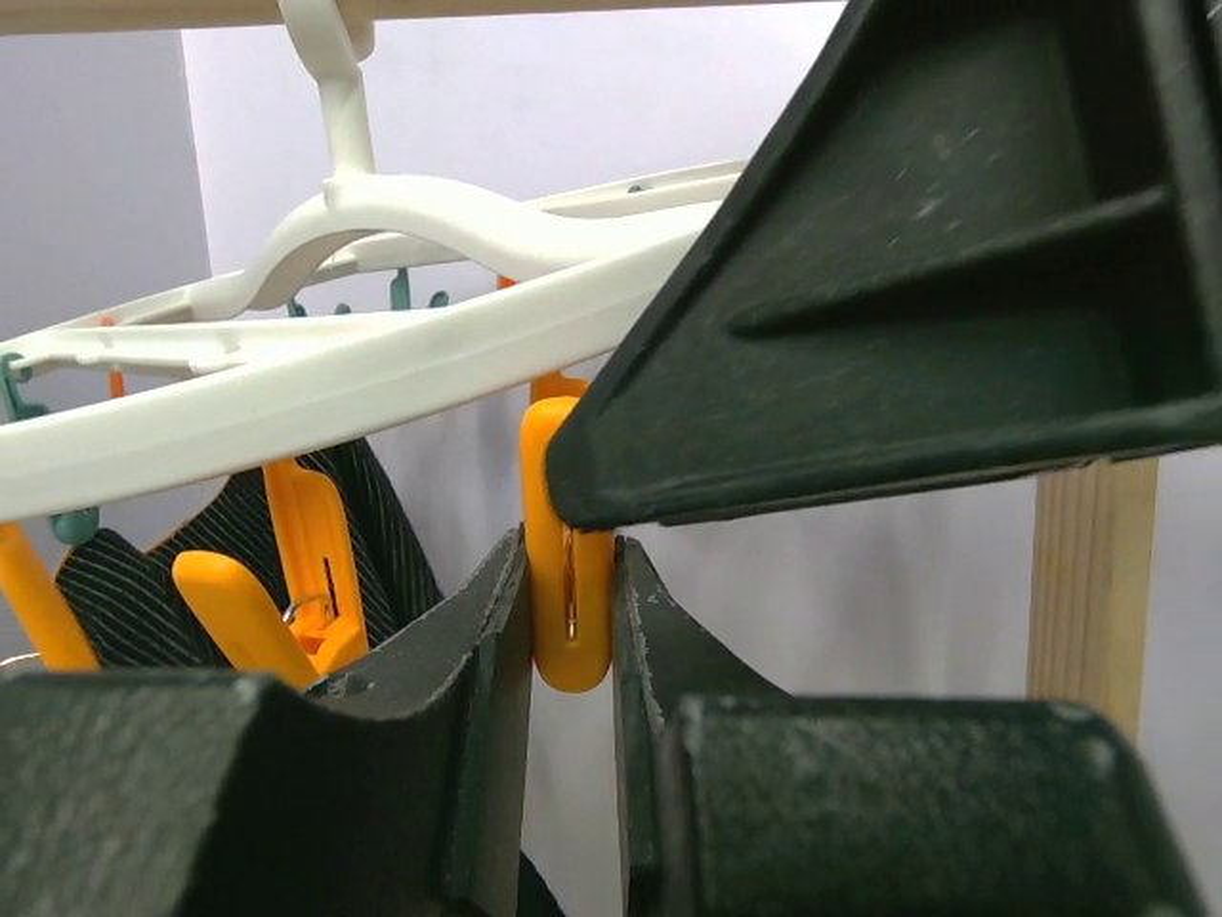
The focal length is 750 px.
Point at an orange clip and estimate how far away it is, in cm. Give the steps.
Location: (569, 562)
Opposite edges: (525, 548), (613, 540)
Size in pixels = sqrt((613 - 525)^2 + (548 - 540)^2) = 88 px
Real size: about 1.5 cm
Distance from the camera = focal length * real size / size in pixels = 750 * 1.5 / 88 = 12.8 cm
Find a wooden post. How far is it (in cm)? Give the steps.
Location: (1093, 511)
Opposite edges: (1033, 593), (1145, 599)
Size in pixels = sqrt((1145 - 1033)^2 + (599 - 593)^2) = 112 px
Real size: about 4.1 cm
Distance from the camera = focal length * real size / size in pixels = 750 * 4.1 / 112 = 27.5 cm
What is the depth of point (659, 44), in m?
0.43
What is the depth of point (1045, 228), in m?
0.08
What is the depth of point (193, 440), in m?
0.13
